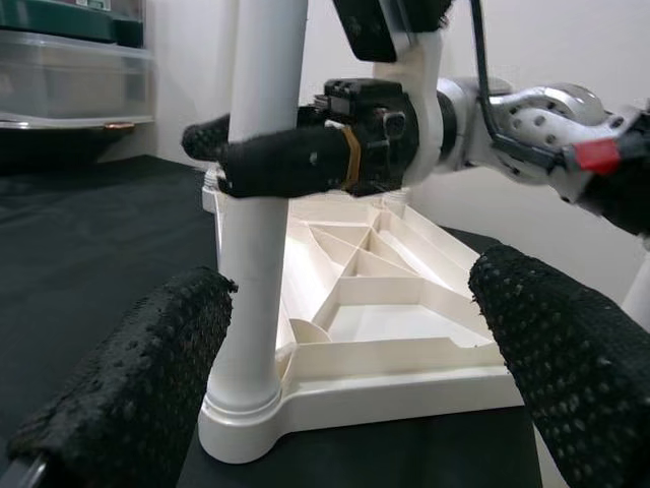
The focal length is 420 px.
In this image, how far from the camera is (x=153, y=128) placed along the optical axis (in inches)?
33.49

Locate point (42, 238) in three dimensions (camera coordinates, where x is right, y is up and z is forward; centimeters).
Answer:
(-31.9, 0.5, 45.6)

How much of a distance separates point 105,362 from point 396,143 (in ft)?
0.56

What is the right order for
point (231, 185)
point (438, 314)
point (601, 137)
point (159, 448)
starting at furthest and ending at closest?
point (438, 314), point (601, 137), point (231, 185), point (159, 448)

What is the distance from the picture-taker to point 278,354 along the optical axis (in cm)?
25.8

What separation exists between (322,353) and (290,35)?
178mm

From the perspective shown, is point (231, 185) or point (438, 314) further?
point (438, 314)

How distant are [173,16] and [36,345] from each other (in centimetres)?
70.3

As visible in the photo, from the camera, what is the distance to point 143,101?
0.77m

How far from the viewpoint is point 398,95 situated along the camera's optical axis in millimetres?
206

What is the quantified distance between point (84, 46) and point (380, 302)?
1.924 ft

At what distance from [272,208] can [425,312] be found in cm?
26.8

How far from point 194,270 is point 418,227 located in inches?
18.80

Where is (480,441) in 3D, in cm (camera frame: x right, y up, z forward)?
(10.2, -13.3, 27.3)

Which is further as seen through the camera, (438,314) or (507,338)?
(438,314)

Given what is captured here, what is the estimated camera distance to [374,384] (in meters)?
0.27

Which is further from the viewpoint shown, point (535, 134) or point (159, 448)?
point (535, 134)

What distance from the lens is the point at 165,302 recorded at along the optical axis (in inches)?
2.92

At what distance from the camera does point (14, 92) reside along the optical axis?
0.60 m

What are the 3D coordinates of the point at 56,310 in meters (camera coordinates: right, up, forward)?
(-0.223, -0.056, 0.335)

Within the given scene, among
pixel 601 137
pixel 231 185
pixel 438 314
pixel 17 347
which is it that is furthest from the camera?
pixel 438 314

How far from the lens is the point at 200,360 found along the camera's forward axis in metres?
0.08

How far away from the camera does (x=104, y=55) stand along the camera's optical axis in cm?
66.0
